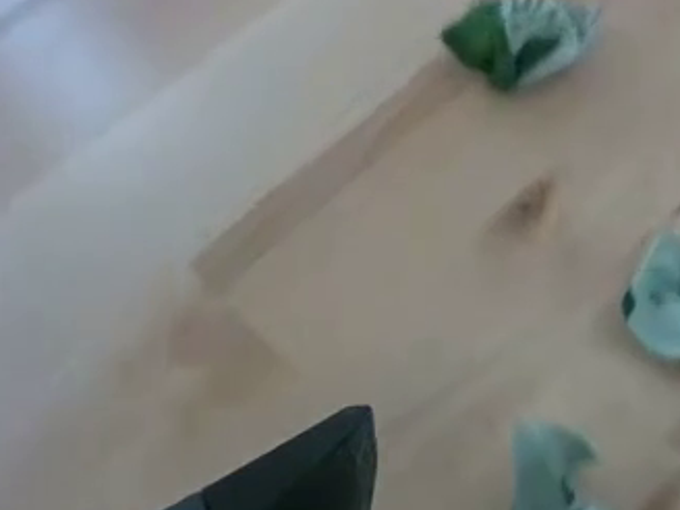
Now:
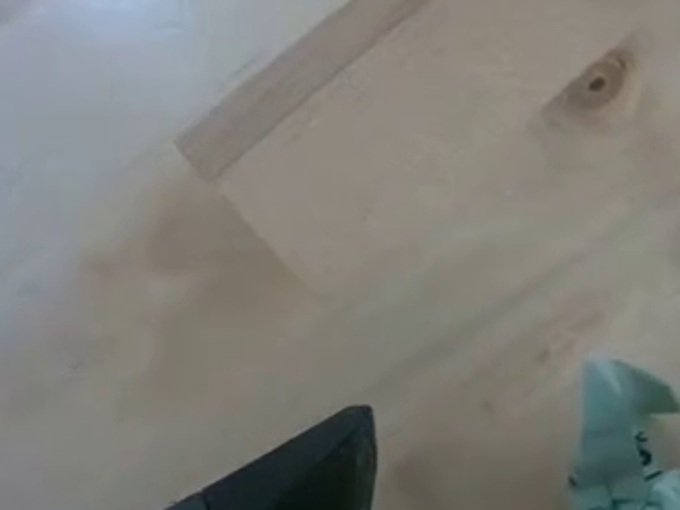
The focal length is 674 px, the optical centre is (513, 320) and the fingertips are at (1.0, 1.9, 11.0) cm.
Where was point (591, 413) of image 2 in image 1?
[526, 465]
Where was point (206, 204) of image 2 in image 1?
[215, 312]
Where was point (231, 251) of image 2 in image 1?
[235, 350]
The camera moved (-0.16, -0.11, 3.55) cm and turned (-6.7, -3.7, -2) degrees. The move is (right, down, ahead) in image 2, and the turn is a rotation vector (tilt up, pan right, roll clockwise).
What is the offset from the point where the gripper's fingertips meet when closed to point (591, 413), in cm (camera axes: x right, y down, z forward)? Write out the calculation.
Match in image 1: (526, 465)
Lens distortion: small
With the camera's turn undone = (526, 465) rotated by (6.7, 3.7, 2) degrees = (565, 386)
Shift in y = 386 − 413 = -27 px
Pixels from centre = 386 − 320 = 66 px
Depth = (focal length × move down − pixels from centre × move ahead) ÷ shift = (674 × (-0.11) − 66 × 3.55) ÷ (-27) = (-74.14 − 234.3) ÷ (-27) = -308.44 ÷ (-27) = 11.4 cm
Right of the camera = (x − centre x) × depth ÷ focal length = (591 − 513) × 11.4 ÷ 674 = 1.3 cm
Down from the camera = (y − centre y) × depth ÷ focal length = (413 − 320) × 11.4 ÷ 674 = 1.6 cm
From the fingertips = (right, down, depth) − fingertips = (1.3, 1.6, 11.4) − (1.0, 1.9, 11.0) = (0.3, -0.3, 0.4) cm
Between the fingers? maybe
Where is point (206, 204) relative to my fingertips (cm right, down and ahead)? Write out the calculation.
Match in image 1: (215, 312)
Lens distortion: small
With the camera's turn undone = (215, 312) rotated by (6.7, 3.7, 2) degrees = (265, 224)
Shift in x = 265 − 206 = 59 px
Pixels from centre = 265 − 513 = -248 px
Depth = (focal length × move right − pixels from centre × move ahead) ÷ shift = (674 × (-0.16) − (-248) × 3.55) ÷ 59 = (-107.84 − (-880.4)) ÷ 59 = 772.56 ÷ 59 = 13.1 cm
Right of the camera = (x − centre x) × depth ÷ focal length = (206 − 513) × 13.1 ÷ 674 = -6.0 cm
Down from the camera = (y − centre y) × depth ÷ focal length = (204 − 320) × 13.1 ÷ 674 = -2.3 cm
From the fingertips = (right, down, depth) − fingertips = (-6.0, -2.3, 13.1) − (1.0, 1.9, 11.0) = (-7.0, -4.2, 2.1) cm
Between the fingers? no
